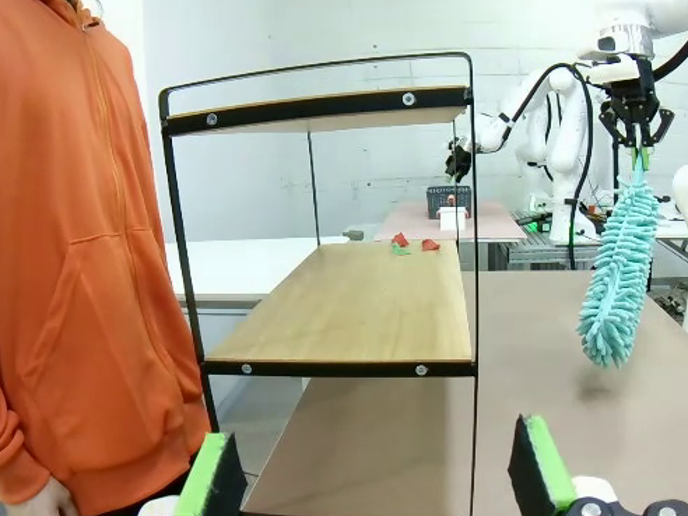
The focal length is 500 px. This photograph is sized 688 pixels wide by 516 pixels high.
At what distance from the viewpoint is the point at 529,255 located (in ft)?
6.340

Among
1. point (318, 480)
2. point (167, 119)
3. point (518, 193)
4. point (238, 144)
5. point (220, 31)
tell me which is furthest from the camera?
point (518, 193)

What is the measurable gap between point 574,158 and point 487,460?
65.77 inches

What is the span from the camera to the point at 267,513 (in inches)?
15.76

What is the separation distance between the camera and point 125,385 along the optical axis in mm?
539

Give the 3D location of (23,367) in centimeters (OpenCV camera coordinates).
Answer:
(-34.9, 11.1, 46.2)

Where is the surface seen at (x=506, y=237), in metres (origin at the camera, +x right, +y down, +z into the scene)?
(0.613, -0.086, 1.835)

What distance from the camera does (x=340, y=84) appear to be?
11.156 feet

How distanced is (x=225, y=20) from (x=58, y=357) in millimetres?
2492

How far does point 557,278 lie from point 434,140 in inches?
104.06

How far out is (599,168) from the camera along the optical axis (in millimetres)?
2853

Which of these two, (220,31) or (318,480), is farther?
(220,31)

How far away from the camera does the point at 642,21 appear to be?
60.0 centimetres

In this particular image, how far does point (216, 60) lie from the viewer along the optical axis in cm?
242.6

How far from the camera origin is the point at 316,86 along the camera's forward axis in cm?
341.8

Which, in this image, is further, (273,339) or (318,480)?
(318,480)

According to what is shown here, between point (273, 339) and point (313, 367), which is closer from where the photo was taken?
point (313, 367)

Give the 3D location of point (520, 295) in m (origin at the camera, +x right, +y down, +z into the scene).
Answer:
(0.343, 0.069, 0.935)

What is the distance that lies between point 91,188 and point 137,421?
279 mm

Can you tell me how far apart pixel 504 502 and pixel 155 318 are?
0.503m

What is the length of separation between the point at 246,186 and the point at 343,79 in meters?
1.138

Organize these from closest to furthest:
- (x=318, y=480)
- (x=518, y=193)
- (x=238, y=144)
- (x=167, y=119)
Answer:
(x=167, y=119)
(x=318, y=480)
(x=238, y=144)
(x=518, y=193)

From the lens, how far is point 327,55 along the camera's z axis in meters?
3.357
